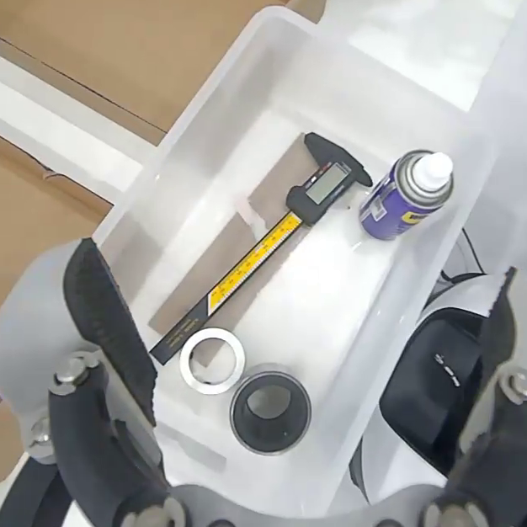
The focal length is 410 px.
how wide would u say the spray can is
I need it in meters. Just the number. 0.040
In terms of depth, which comes first from the camera: the spray can or the digital caliper? spray can
Can you tell how far the cardboard scrap is from the camera in meters? Just the number. 0.356
